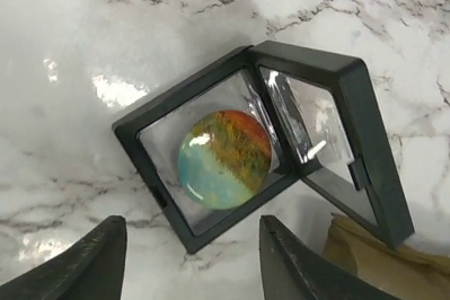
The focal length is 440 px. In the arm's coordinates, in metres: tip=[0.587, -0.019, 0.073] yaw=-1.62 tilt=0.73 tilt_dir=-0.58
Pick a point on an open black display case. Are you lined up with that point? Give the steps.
Open black display case: pixel (376, 165)
Spot straight below the gripper: (149, 187)
Gap right in the picture ≈ 0.051 m
Gap up in the picture ≈ 0.022 m
Picture right, in the arm's axes = (cos(yaw), sin(yaw)) = (cos(-1.62), sin(-1.62)) = (-0.049, -0.999)
Picture up, in the arm's axes = (-sin(yaw), cos(yaw)) = (0.999, -0.049)
Move = gap right · picture right + gap up · picture up = 0.051 · (-0.049, -0.999) + 0.022 · (0.999, -0.049) = (0.019, -0.052) m
New position = tip + move = (0.587, -0.019) + (0.019, -0.052) = (0.606, -0.071) m
Distance to move = √(0.019² + (-0.052)²) = 0.055 m
Lined up (within 0.02 m)? 0.055 ≥ 0.02, so no
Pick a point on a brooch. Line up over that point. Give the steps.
Brooch: pixel (226, 160)
Spot straight below the gripper: (149, 187)
Gap right in the picture ≈ 0.031 m
Gap up in the picture ≈ 0.011 m
Picture right, in the arm's axes = (cos(yaw), sin(yaw)) = (cos(-1.62), sin(-1.62)) = (-0.049, -0.999)
Picture up, in the arm's axes = (-sin(yaw), cos(yaw)) = (0.999, -0.049)
Move = gap right · picture right + gap up · picture up = 0.031 · (-0.049, -0.999) + 0.011 · (0.999, -0.049) = (0.009, -0.032) m
New position = tip + move = (0.587, -0.019) + (0.009, -0.032) = (0.596, -0.051) m
Distance to move = √(0.009² + (-0.032)²) = 0.033 m
Lined up before the move (within 0.02 m)? 0.033 ≥ 0.02, so no
